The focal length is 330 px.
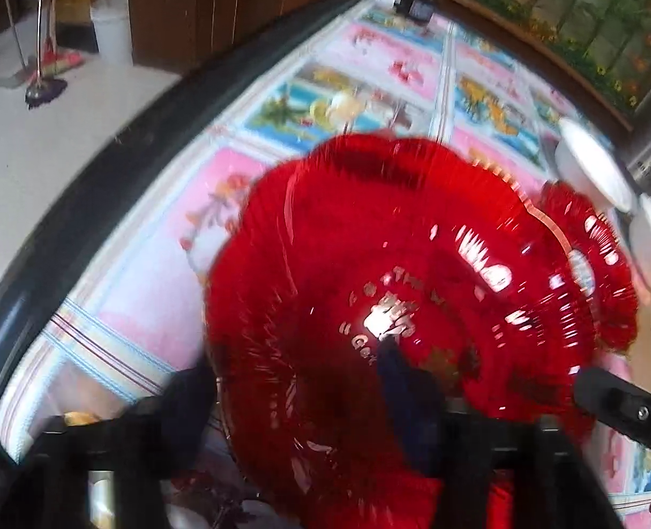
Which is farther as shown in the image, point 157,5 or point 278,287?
point 157,5

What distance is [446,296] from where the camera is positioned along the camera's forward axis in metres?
0.18

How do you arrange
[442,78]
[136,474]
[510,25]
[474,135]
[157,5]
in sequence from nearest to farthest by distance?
1. [136,474]
2. [474,135]
3. [442,78]
4. [510,25]
5. [157,5]

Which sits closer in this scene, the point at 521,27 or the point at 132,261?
the point at 132,261

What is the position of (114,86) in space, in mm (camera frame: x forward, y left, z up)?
(1183, 1000, 859)

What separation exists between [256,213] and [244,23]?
1.50 meters

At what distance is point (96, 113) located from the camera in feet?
3.57

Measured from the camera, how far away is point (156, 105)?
20.6 cm

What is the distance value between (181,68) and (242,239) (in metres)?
1.62

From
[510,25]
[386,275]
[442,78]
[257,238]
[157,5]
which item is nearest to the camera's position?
[257,238]

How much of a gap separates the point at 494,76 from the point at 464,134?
238 mm

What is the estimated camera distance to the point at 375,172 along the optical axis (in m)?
0.17

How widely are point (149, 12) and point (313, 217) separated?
1614 mm

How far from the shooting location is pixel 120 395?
11.5cm

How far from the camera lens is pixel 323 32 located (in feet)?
1.02

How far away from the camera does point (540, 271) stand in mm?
178

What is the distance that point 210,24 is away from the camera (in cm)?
109.7

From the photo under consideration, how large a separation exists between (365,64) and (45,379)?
0.36m

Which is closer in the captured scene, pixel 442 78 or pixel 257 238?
pixel 257 238

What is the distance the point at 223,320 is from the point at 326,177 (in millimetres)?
89

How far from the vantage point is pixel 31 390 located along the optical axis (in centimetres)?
9.7

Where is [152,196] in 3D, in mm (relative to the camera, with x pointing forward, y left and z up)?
(165, 96, 38)

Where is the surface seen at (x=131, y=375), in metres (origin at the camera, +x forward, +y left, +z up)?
(0.120, 0.083, -0.050)
